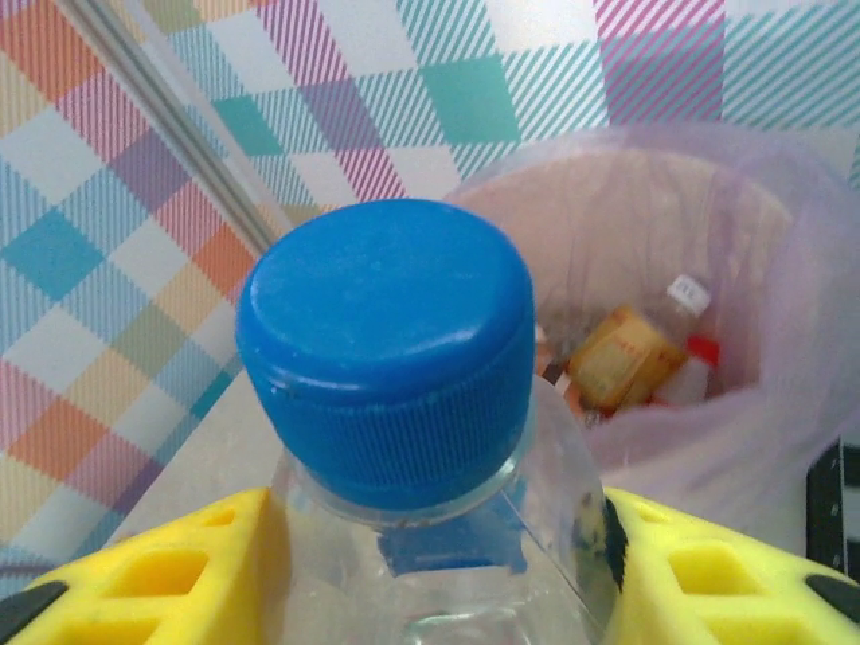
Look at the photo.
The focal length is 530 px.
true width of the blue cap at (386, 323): 36 millimetres.
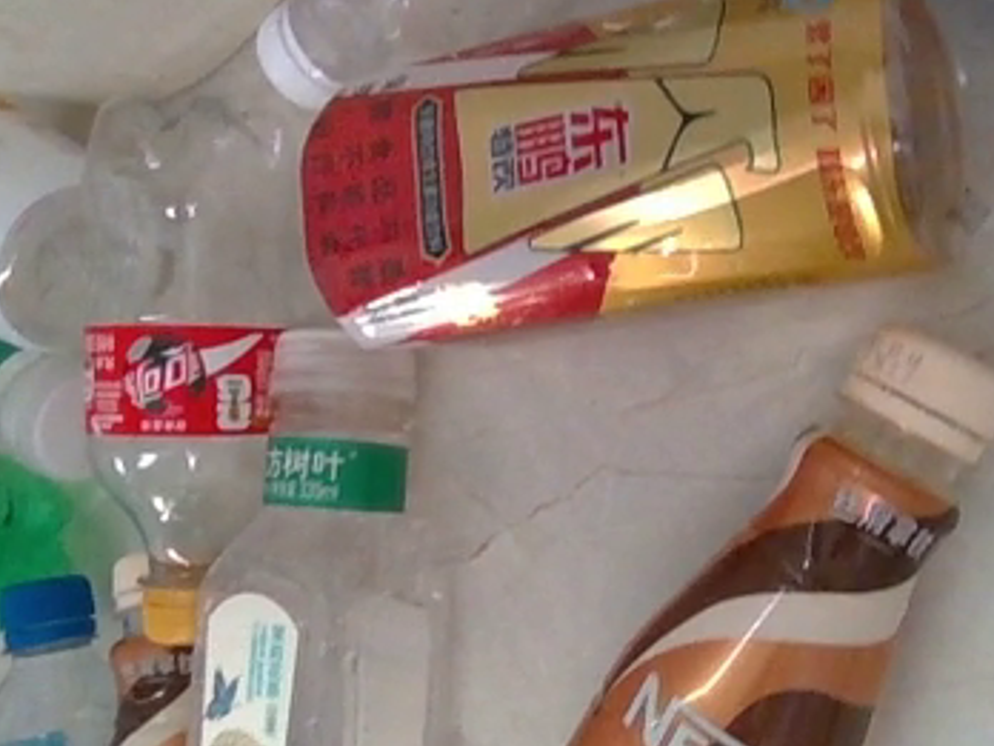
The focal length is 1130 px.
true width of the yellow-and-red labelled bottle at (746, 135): 59 millimetres.
